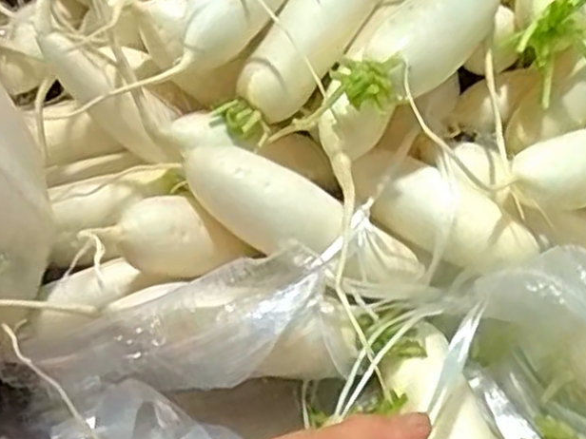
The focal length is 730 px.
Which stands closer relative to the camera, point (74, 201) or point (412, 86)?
point (412, 86)

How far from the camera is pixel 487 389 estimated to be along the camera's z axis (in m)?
0.536

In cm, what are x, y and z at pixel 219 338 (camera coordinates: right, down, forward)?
(-4.6, 7.5, 46.3)

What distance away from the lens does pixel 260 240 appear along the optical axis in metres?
0.490

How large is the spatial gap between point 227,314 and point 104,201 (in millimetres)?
159

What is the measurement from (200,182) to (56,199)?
145 millimetres

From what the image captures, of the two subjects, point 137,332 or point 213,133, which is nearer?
point 137,332

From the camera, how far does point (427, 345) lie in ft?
1.609

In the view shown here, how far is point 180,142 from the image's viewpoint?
1.681 feet

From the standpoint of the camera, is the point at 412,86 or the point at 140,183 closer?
the point at 412,86

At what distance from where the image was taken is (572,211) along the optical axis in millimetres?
528

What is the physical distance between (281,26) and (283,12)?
10 mm

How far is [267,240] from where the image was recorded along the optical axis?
48.9cm

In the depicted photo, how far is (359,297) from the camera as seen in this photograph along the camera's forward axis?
48.2cm

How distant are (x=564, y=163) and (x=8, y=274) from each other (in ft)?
1.255

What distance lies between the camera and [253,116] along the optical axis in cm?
52.9

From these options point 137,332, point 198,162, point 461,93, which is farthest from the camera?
point 461,93

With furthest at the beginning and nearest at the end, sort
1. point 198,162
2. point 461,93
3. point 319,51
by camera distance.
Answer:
1. point 461,93
2. point 319,51
3. point 198,162

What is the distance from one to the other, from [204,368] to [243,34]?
0.785 ft

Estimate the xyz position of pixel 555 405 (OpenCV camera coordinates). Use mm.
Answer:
(185, 131, 509)

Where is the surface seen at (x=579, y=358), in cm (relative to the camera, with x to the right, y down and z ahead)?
(20.1, 9.7, 50.3)

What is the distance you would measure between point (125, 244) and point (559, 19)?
34.2cm

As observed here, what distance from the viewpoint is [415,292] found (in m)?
0.513
